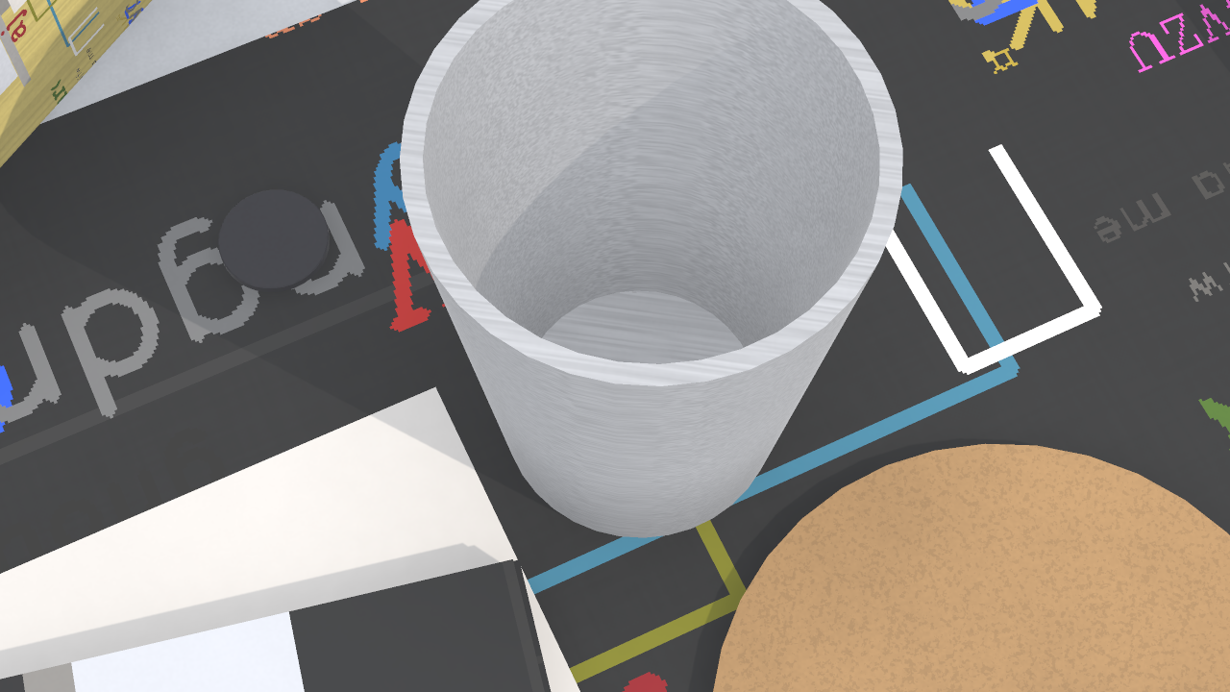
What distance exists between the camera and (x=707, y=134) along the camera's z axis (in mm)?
324

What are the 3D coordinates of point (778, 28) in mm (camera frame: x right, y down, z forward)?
(23, -44, 295)

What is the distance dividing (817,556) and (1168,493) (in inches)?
2.34

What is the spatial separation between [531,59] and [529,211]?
0.04 m

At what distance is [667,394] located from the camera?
27.1 cm

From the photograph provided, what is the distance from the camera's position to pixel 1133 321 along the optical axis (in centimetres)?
36.9

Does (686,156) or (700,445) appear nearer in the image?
(700,445)

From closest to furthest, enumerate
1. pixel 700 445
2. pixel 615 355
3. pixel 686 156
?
pixel 700 445, pixel 686 156, pixel 615 355

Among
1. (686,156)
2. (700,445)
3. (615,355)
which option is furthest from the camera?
(615,355)

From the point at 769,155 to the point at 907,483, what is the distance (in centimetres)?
6.7

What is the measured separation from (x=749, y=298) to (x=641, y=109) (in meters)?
0.04

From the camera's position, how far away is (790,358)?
27.3 centimetres

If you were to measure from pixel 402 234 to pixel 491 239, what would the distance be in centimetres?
5.5

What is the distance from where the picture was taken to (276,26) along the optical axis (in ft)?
1.29

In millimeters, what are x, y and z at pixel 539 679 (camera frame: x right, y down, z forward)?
(-12, 52, 334)

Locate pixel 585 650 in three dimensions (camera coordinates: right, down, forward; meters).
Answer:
(-0.005, 0.049, 0.346)

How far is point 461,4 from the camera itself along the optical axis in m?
0.39

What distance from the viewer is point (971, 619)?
344 millimetres

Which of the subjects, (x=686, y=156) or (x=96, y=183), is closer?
(x=686, y=156)

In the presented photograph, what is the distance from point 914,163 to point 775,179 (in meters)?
0.07

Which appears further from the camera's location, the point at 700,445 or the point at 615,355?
the point at 615,355

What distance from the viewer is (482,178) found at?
1.020 feet

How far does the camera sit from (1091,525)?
35.0 centimetres
